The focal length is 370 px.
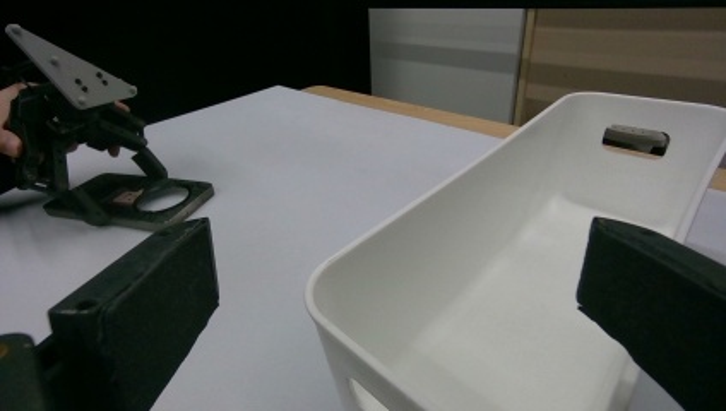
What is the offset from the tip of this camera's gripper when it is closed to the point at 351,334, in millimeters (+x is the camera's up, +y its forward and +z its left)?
(-53, 57, 14)

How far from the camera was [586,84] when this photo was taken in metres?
1.315

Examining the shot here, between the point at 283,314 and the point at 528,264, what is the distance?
17.4 centimetres

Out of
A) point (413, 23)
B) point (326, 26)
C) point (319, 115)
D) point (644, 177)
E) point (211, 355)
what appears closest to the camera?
point (211, 355)

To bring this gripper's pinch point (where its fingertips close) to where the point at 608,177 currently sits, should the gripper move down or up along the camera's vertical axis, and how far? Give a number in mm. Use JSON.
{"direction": "up", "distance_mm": 28}

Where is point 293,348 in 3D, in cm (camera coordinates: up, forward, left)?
(-8.6, 22.3, 4.1)

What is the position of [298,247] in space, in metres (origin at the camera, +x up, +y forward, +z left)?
(-0.035, 0.306, 0.052)

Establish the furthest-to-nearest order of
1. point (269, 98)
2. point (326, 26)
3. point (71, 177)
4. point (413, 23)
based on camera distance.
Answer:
point (413, 23)
point (326, 26)
point (269, 98)
point (71, 177)

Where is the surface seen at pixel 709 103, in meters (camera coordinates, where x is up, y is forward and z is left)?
(0.302, 1.101, -1.034)

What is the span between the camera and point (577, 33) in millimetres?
1271

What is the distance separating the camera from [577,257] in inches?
10.48

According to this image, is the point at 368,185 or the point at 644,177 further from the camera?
the point at 368,185

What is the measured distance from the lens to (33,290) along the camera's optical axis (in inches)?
11.28

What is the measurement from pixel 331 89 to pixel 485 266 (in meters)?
0.607

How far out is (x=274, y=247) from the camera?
309 mm

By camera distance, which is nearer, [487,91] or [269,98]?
[269,98]

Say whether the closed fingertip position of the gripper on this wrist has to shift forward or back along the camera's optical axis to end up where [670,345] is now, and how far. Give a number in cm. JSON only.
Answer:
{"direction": "back", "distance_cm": 4.3}

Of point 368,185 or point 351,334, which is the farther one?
point 368,185

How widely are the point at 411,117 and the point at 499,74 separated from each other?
3.719 ft

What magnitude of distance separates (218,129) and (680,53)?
4.368ft

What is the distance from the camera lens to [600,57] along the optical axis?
1.252 metres

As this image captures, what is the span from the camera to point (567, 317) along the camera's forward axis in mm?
223

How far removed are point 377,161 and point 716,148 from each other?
28.4 centimetres

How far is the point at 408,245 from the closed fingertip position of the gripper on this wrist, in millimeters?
70

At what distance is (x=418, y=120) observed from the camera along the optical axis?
20.74 inches

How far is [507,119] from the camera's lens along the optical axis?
5.106ft

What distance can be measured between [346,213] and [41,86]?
0.281 m
